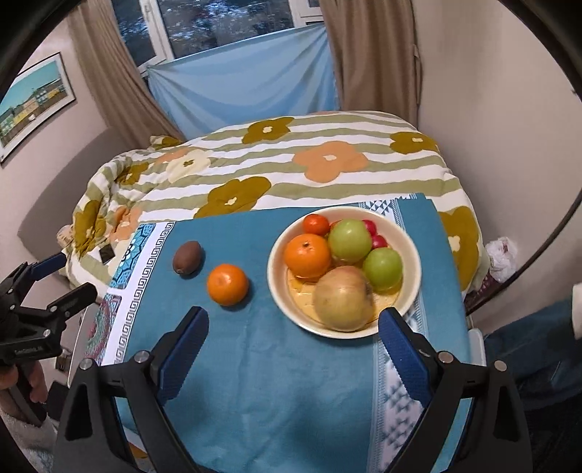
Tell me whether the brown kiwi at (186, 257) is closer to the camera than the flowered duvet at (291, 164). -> yes
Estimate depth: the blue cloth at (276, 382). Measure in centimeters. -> 23.0 cm
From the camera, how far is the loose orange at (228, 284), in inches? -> 11.0 in
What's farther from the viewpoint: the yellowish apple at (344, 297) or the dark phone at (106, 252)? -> the dark phone
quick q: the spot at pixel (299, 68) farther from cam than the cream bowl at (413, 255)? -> yes
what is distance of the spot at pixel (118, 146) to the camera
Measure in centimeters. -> 118.0 cm
